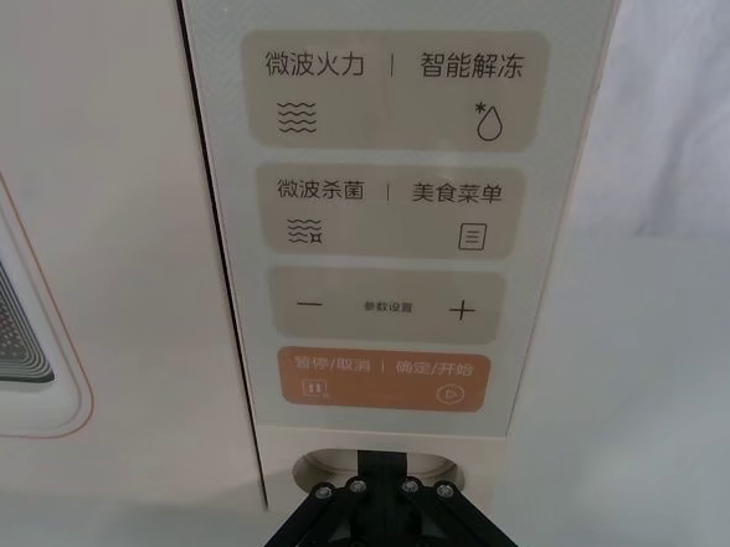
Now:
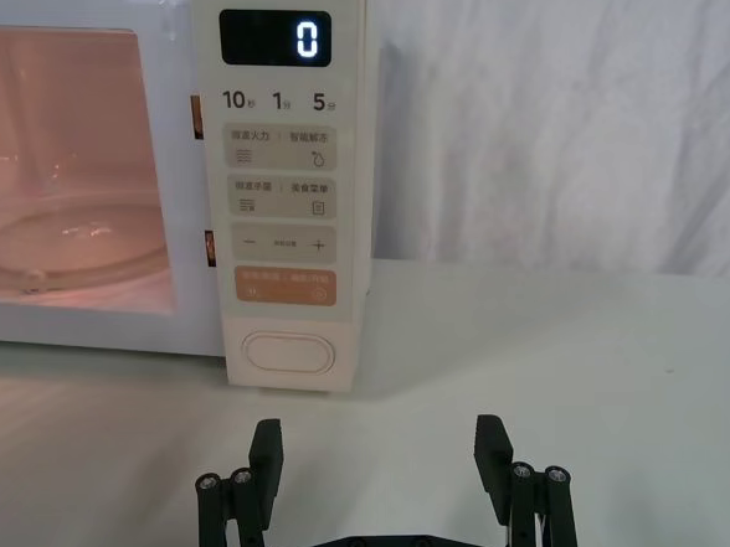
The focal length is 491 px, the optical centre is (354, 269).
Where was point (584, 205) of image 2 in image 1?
[722, 149]
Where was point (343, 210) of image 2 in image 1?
[530, 239]
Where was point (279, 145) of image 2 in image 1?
[392, 89]
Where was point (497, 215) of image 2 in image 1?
[599, 165]
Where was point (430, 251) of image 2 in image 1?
hidden
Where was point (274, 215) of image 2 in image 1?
[369, 251]
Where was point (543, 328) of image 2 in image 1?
[721, 351]
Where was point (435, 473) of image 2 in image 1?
out of view
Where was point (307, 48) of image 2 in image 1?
out of view
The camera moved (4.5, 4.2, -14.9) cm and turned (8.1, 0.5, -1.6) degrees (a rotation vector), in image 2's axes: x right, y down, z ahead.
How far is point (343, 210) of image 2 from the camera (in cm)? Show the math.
Match in image 1: (530, 239)
Lens distortion: small
With the camera's turn undone = (530, 239) rotated by (-8.1, -0.5, 1.6) degrees = (525, 313)
Shift in x = 525 - 343 = 182 px
Pixels from centre = 525 - 354 = 171 px
Depth = (focal length · move right - pixels from centre · move ahead) / shift = (491 · 4.5 - 171 · (-14.9)) / 182 = (2209.5 - (-2547.9)) / 182 = 4757.4 / 182 = 26.1 cm
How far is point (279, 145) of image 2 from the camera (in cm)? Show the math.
Match in image 1: (392, 89)
Lens distortion: small
With the camera's turn undone = (392, 89) rotated by (-8.1, -0.5, 1.6) degrees = (390, 165)
Shift in x = 390 - 279 = 111 px
Pixels from centre = 390 - 354 = 36 px
Depth = (focal length · move right - pixels from centre · move ahead) / shift = (491 · 4.5 - 36 · (-14.9)) / 111 = (2209.5 - (-536.4)) / 111 = 2745.9 / 111 = 24.7 cm
